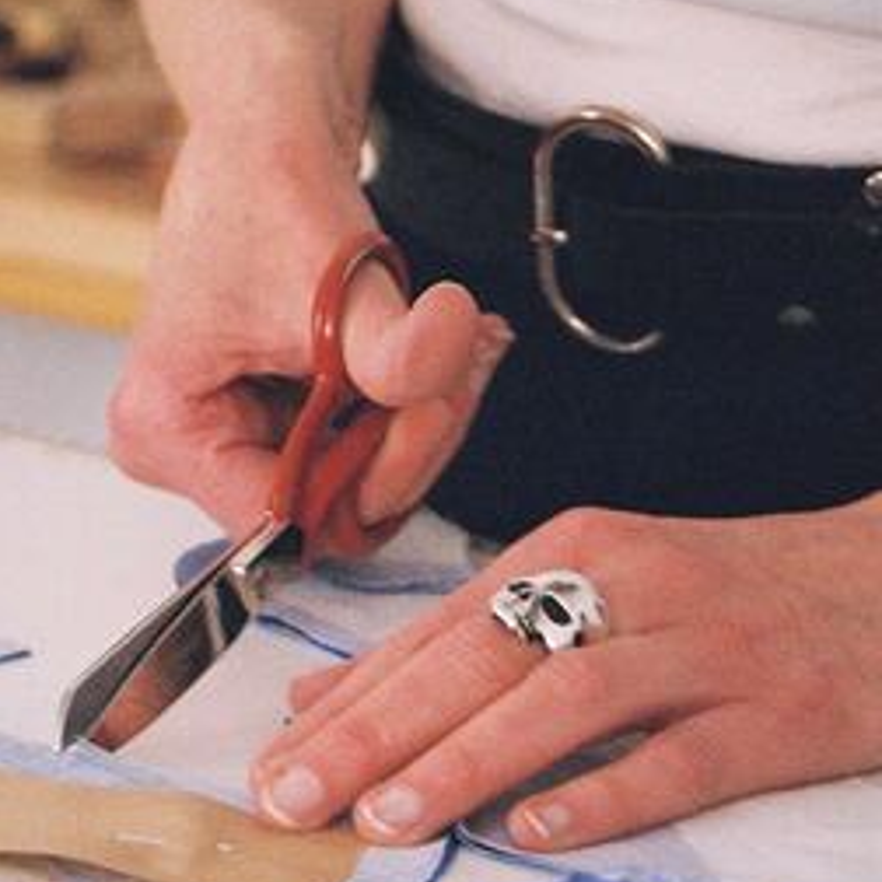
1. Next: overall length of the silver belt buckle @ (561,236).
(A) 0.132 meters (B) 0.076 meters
(B) 0.076 meters
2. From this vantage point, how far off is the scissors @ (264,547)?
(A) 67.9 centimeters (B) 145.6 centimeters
(B) 145.6 centimeters
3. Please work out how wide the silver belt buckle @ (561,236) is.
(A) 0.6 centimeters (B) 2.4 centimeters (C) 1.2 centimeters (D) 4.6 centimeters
(D) 4.6 centimeters
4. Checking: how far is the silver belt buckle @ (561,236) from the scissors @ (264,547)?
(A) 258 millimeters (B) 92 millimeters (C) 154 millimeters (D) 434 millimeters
(C) 154 millimeters
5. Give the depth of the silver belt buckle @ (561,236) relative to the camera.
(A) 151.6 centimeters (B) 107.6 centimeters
(A) 151.6 centimeters
